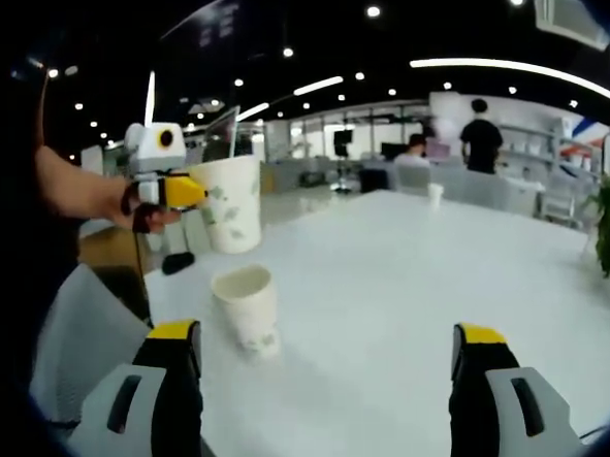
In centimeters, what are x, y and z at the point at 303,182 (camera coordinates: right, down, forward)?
(-3.4, -121.2, 562.3)

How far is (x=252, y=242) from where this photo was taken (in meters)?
0.20

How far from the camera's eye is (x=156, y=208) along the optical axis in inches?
9.57

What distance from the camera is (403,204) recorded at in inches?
34.90

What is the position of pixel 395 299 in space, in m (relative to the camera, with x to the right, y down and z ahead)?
(0.149, 0.119, 0.327)

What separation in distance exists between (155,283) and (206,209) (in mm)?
404

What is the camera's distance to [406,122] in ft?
15.21

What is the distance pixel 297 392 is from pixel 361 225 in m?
0.56

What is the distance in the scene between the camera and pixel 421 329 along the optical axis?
253mm

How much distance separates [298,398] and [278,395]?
0.02 m

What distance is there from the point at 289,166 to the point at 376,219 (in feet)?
16.18

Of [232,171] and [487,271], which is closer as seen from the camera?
[232,171]

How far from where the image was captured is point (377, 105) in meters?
4.95

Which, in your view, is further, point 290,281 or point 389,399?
point 290,281

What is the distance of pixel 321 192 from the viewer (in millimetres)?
5163

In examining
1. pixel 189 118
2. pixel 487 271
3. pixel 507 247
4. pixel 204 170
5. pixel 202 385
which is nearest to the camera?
pixel 204 170

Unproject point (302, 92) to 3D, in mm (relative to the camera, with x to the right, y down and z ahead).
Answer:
(-110, -3159, 4367)

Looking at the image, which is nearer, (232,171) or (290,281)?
(232,171)

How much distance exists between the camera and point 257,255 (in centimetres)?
54.0

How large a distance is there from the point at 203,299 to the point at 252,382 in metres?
0.21

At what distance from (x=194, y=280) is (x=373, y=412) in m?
0.43

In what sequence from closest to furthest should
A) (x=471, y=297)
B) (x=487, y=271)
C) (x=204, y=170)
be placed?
(x=204, y=170) < (x=471, y=297) < (x=487, y=271)

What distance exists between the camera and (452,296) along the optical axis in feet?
0.99
